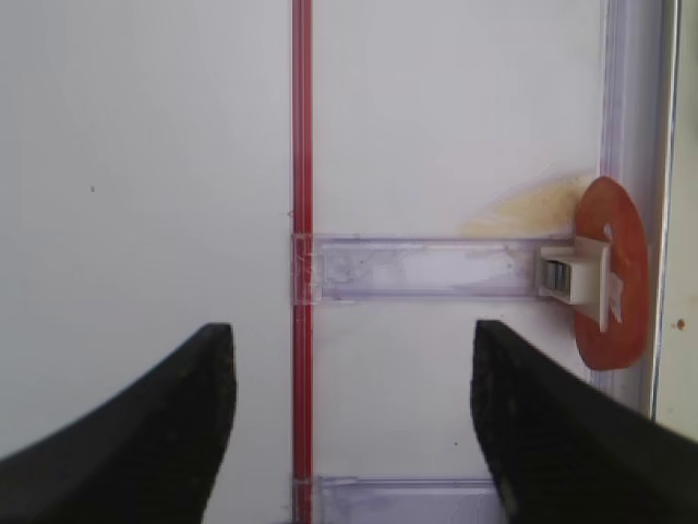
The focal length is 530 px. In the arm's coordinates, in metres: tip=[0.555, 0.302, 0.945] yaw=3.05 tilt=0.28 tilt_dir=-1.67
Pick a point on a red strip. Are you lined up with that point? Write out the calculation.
Red strip: at (299, 352)
Where the gripper would land: (348, 256)
Gap right in the image ≈ -0.027 m
Gap up in the image ≈ -0.054 m
Image right, in the arm's axes = (cos(yaw), sin(yaw)) = (cos(3.05), sin(3.05)) = (-0.996, 0.091)
Image up, in the arm's axes = (-sin(yaw), cos(yaw)) = (-0.091, -0.996)
Move = gap right × image right + gap up × image up = -0.027 × (-0.996, 0.091) + (-0.054) × (-0.091, -0.996) = (0.032, 0.051) m
New position = tip + move = (0.555, 0.302) + (0.032, 0.051) = (0.587, 0.353) m
Length of the move = √(0.032² + 0.051²) = 0.060 m
Lined up (within 0.02 m)? 0.060 ≥ 0.02, so no
